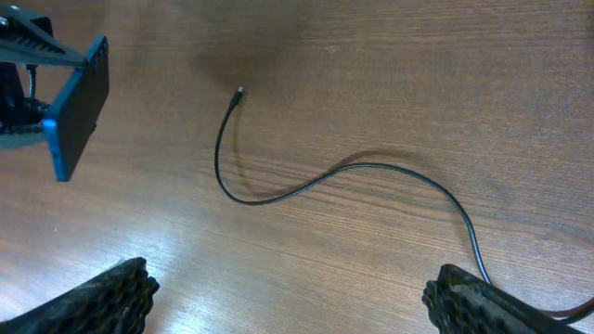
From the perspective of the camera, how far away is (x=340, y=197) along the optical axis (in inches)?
13.07

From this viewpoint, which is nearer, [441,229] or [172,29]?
[441,229]

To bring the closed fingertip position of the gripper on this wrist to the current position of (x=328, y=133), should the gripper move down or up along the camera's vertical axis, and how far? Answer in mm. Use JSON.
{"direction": "up", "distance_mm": 72}

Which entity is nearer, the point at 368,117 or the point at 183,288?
the point at 368,117

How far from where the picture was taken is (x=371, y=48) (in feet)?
1.078

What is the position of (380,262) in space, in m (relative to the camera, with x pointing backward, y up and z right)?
(-0.313, -0.100, 0.089)

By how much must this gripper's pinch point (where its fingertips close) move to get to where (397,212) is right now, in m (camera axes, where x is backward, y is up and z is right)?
(-0.215, -0.013, 0.107)

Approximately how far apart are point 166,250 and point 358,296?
0.264m

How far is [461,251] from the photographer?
0.287 metres

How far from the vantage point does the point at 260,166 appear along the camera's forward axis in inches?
14.56

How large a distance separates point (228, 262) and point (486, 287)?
1.128 feet

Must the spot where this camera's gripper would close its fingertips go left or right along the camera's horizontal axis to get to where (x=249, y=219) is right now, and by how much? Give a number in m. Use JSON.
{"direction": "left", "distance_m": 0.055}

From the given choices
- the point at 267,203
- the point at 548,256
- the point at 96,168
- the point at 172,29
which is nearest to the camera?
the point at 548,256

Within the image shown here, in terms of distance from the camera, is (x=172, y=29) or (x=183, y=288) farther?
(x=172, y=29)

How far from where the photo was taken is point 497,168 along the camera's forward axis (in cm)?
28.0

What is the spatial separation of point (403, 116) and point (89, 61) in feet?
1.030

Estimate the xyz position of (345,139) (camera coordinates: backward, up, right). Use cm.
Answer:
(-33.3, 2.9, 5.7)

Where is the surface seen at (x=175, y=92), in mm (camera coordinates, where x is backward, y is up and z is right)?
(-426, 104, -168)

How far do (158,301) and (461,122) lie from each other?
44.1 cm

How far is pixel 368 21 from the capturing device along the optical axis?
13.06 inches

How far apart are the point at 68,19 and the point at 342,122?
20.93 inches

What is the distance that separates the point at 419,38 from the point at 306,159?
0.174 metres

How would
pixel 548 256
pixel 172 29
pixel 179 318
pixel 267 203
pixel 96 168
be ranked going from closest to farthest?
pixel 548 256 → pixel 267 203 → pixel 179 318 → pixel 172 29 → pixel 96 168

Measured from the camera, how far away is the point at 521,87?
0.908ft

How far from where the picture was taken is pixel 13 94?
30.6cm

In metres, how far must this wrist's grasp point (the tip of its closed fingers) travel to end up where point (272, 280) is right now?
0.281

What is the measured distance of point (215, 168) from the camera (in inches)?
15.34
